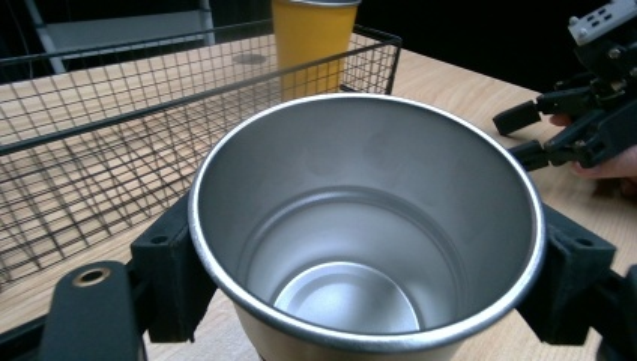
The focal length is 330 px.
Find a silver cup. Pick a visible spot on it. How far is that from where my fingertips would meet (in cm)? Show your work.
Where the fingertips would meet: at (346, 202), depth ≈ 11.4 cm
Silver cup: at (365, 212), depth ≈ 11.6 cm
Forward = object depth − fingertip depth = 11.6 − 11.4 = 0.2 cm
Right of the fingertips ≈ 0.7 cm
Down from the fingertips ≈ 0.4 cm
Distance = √(forward² + right² + down²) = √(0.2² + 0.7² + 0.4²) = 0.8 cm
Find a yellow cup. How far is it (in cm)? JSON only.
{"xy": [313, 23], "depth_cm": 27.5}
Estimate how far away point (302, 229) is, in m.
0.116
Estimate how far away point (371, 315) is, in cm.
11.2
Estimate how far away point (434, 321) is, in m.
0.099
